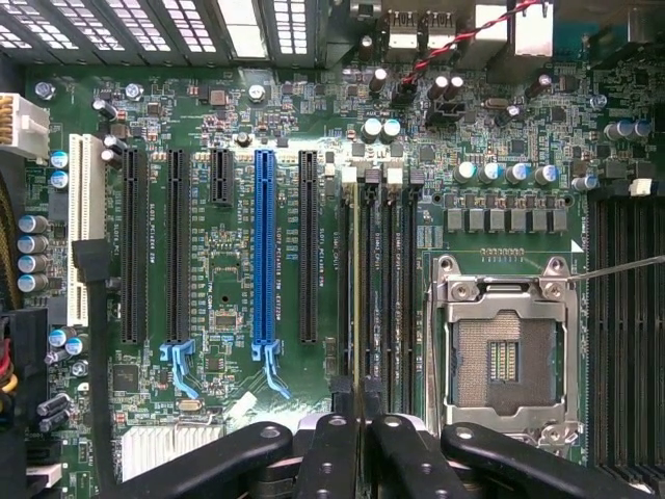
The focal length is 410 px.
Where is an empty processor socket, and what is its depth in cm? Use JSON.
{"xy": [503, 360], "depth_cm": 19.8}
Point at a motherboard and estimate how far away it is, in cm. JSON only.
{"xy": [230, 399], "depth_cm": 19.5}
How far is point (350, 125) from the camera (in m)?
0.199
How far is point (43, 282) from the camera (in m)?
0.190
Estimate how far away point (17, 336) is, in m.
0.173
